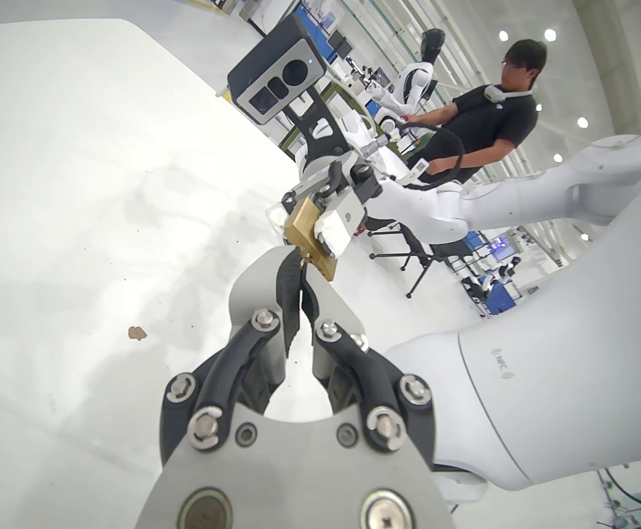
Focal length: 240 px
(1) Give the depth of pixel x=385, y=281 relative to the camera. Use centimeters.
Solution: Approx. 248.5 centimeters
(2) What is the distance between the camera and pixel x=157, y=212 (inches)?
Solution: Approx. 10.7 inches
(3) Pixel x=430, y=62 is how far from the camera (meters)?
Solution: Approx. 1.968 meters
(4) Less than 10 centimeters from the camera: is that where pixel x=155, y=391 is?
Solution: No
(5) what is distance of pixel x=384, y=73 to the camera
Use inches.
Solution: Approx. 173.6 inches
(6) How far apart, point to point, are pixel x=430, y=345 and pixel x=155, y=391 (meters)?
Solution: Approx. 0.364 meters
